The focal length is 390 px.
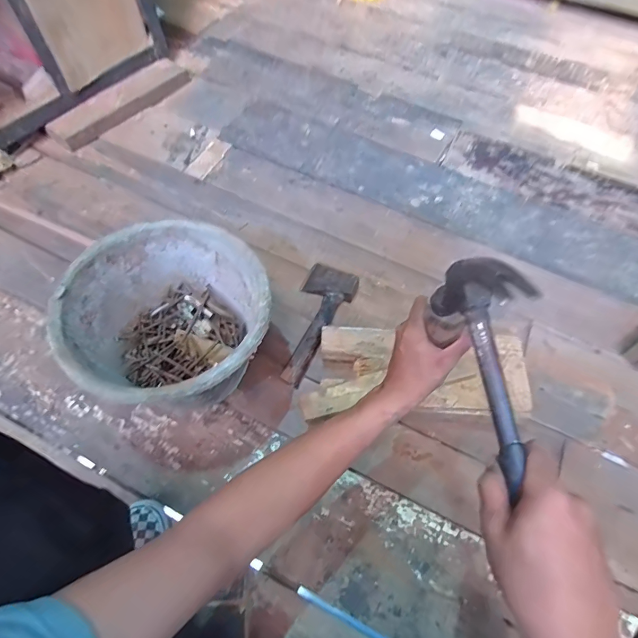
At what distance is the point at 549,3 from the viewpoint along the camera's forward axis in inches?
52.61

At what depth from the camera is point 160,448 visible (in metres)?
0.63

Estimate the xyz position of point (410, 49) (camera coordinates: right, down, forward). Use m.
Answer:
(0.290, -0.858, 1.240)

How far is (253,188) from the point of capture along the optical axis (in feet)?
2.97

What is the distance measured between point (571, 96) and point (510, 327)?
845 millimetres

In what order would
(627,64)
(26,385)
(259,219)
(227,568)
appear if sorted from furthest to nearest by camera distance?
(627,64) → (259,219) → (26,385) → (227,568)

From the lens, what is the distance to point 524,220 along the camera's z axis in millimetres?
898

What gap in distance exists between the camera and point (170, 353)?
24.42 inches

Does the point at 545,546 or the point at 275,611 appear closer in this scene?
the point at 545,546

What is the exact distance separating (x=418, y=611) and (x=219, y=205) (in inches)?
33.02

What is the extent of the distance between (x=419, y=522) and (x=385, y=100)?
1.07 metres

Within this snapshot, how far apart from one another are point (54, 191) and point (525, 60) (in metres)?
1.38

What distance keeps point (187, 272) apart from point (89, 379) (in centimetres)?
25.2

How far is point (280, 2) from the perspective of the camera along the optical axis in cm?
129.0

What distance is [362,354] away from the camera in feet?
2.15

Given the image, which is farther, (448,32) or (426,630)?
(448,32)

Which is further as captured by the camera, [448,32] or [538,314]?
[448,32]

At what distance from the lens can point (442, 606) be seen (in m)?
0.55

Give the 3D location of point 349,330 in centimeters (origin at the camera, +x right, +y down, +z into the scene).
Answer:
(5.4, 2.1, 69.1)

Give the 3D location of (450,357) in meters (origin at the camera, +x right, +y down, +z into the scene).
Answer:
(0.147, 0.043, 0.435)

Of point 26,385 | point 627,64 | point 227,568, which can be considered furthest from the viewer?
point 627,64

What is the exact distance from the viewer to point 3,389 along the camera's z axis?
66.2cm

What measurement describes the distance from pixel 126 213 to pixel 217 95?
0.45 m
